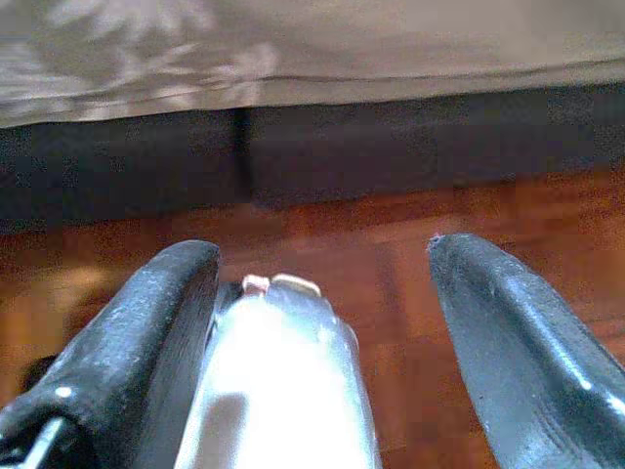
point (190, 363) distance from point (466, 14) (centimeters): 29.2
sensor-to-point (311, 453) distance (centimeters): 12.4
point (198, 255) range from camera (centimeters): 8.3
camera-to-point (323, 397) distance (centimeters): 14.2
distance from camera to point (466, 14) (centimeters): 26.9
